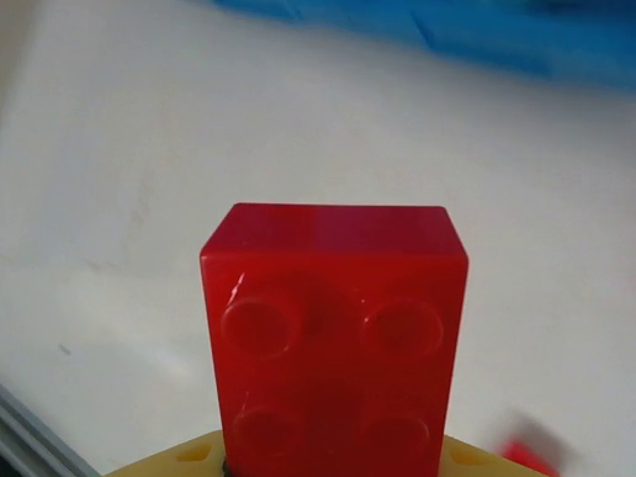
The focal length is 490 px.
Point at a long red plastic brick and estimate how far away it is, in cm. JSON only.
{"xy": [334, 301], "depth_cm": 5.8}
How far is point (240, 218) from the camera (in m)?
0.067
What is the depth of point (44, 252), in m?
0.414
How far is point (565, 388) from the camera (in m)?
0.253
